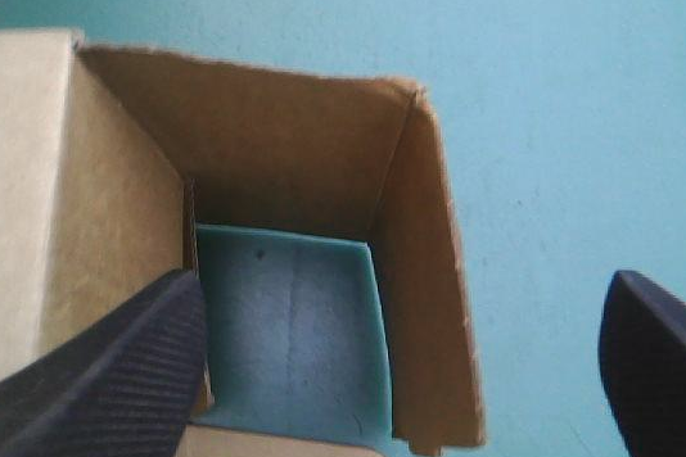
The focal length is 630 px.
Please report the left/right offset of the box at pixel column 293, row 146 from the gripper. 0.043 m left.
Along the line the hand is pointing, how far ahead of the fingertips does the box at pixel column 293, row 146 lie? 0.139 m.
